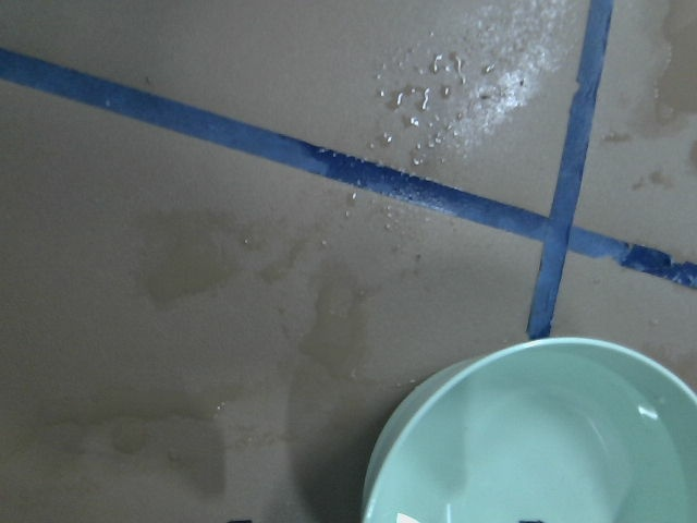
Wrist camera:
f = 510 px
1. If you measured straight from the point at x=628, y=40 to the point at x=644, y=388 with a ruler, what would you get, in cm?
~13.9 cm
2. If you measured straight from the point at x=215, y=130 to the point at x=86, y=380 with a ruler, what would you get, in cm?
~9.2 cm
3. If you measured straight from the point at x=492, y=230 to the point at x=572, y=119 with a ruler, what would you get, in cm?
~5.6 cm
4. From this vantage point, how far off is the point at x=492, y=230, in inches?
Depth: 7.4 in.
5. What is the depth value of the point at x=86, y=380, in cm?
Maybe 16.1 cm.
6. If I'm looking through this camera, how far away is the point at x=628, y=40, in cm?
Close to 20.4 cm.
